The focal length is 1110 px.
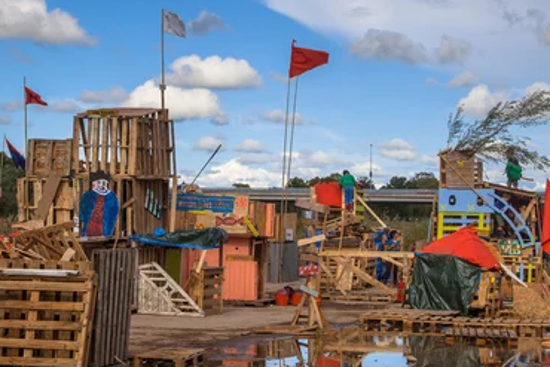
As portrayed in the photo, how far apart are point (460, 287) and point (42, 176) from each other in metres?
16.6

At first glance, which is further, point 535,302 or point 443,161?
point 443,161

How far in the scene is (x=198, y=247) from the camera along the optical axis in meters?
28.2

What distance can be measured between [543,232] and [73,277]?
19102 mm

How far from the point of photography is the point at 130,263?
1639 cm

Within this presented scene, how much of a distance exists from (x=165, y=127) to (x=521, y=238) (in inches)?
471

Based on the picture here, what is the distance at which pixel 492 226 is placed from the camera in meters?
35.8

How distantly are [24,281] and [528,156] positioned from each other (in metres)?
35.3

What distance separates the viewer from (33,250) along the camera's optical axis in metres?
16.9

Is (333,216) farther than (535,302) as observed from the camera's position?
Yes

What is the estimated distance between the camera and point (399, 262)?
117ft

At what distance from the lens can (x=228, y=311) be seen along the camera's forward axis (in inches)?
1157

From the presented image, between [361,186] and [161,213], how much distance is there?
23380 mm

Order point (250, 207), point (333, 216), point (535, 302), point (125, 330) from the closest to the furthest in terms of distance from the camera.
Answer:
point (125, 330) → point (535, 302) → point (250, 207) → point (333, 216)

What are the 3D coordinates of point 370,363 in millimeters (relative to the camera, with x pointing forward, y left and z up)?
(17918, -1549, -2909)

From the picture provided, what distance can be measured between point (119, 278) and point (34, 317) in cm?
149

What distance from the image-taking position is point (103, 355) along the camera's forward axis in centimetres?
1542

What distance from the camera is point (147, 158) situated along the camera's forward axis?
30140 millimetres

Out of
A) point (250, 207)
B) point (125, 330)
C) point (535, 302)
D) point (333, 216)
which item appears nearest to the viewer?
point (125, 330)

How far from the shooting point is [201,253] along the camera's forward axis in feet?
97.8

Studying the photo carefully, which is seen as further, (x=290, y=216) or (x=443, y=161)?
(x=290, y=216)

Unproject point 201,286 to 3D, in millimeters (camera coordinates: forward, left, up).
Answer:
(28272, 1885, -2627)

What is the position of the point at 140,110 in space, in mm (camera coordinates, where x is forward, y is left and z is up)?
(30120, 3675, 1990)
